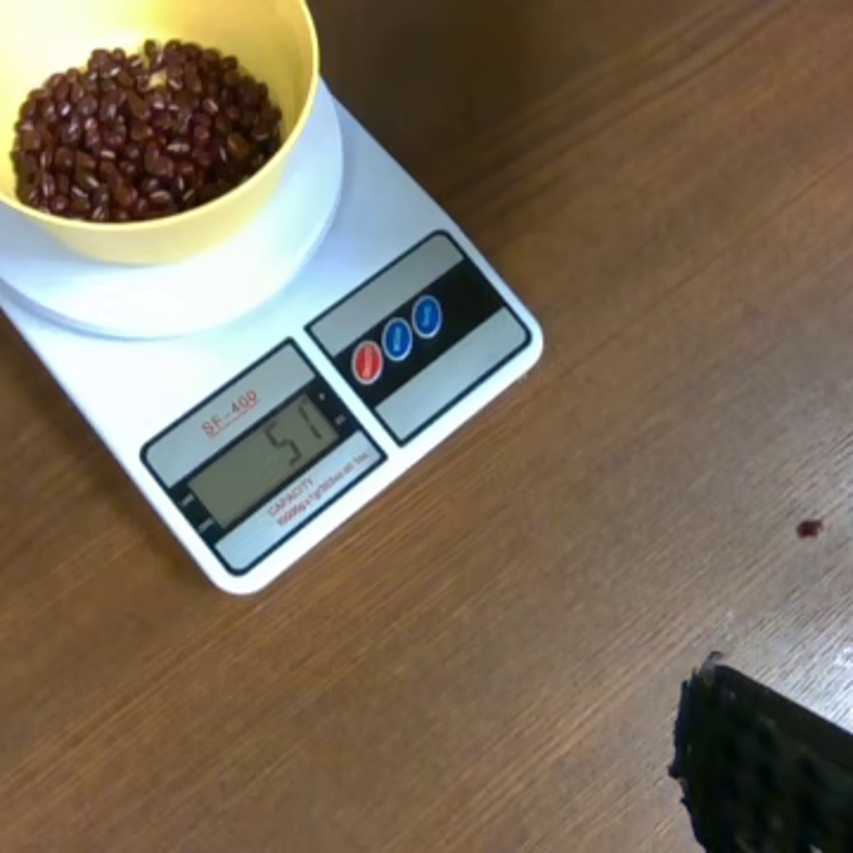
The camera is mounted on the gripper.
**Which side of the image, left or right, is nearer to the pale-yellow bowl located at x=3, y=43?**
left

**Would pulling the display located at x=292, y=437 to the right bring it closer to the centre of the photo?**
yes

